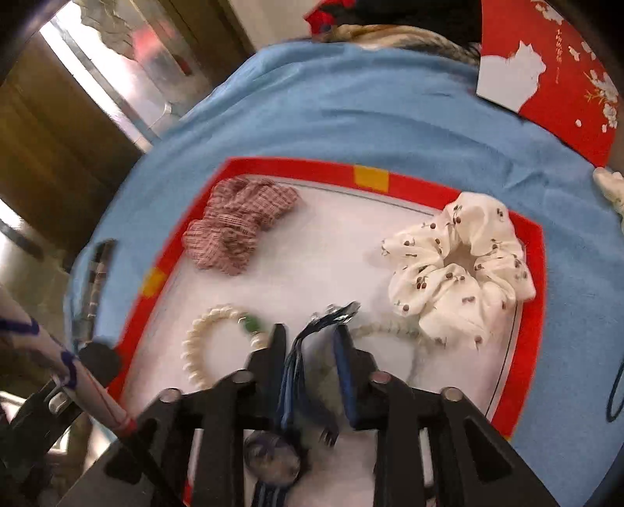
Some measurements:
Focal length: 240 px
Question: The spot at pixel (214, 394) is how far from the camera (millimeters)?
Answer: 67

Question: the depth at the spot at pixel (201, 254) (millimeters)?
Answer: 152

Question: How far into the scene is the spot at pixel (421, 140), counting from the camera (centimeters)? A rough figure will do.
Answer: 18

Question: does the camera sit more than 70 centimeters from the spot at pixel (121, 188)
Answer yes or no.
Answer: no

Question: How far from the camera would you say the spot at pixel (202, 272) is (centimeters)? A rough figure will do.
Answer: 18

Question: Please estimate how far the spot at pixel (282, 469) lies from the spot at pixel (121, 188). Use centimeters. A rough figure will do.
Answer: 51

